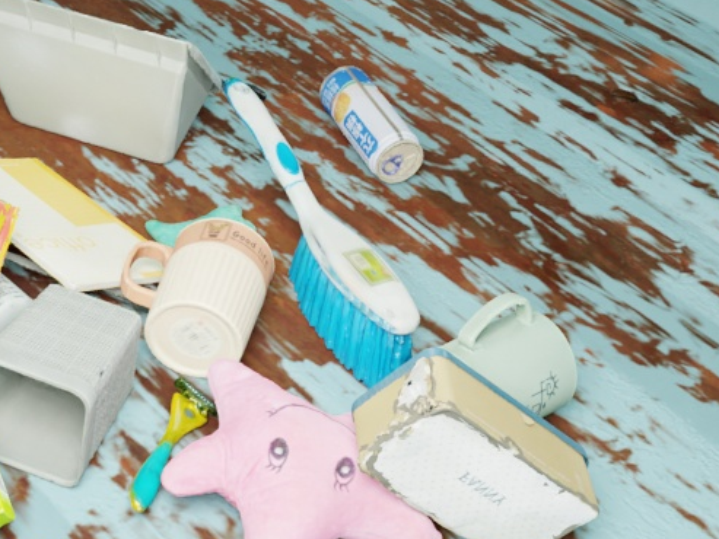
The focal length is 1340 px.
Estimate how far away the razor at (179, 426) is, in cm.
95.7
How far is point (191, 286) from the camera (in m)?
1.01
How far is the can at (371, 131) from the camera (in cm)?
131.1
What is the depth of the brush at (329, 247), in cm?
112.2
